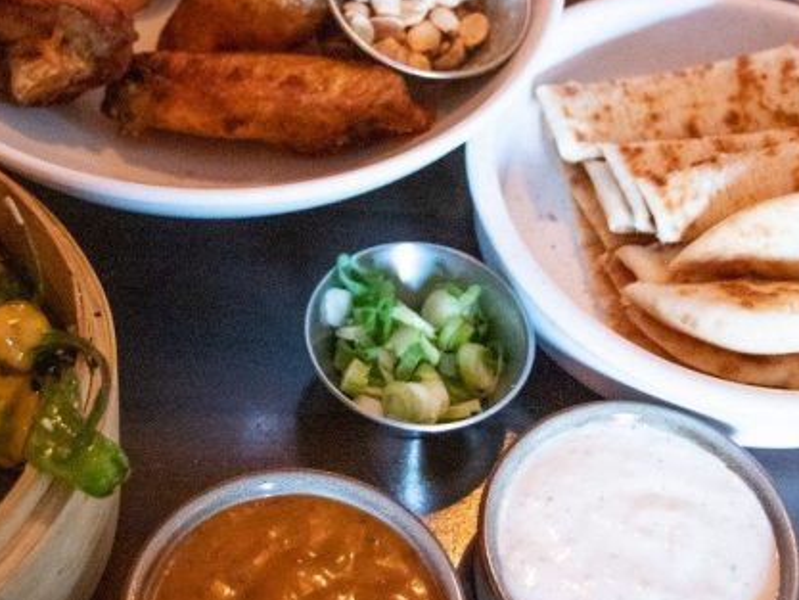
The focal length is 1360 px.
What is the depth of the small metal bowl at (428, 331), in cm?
38.7
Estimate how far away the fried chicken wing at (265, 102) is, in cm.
40.3
